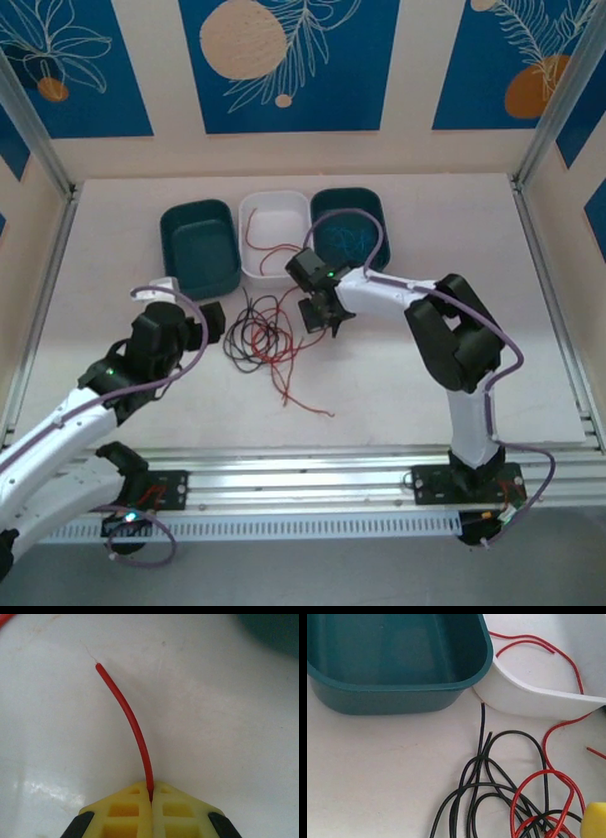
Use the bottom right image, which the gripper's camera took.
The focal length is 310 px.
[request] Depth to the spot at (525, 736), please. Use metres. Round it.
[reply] 0.33 m
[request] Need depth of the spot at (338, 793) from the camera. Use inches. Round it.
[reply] 9 in
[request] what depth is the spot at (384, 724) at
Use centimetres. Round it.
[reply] 28 cm
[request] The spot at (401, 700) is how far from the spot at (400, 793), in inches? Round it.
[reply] 3 in
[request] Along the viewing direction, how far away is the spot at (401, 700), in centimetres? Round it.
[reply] 24 cm
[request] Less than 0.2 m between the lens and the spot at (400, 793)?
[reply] nope
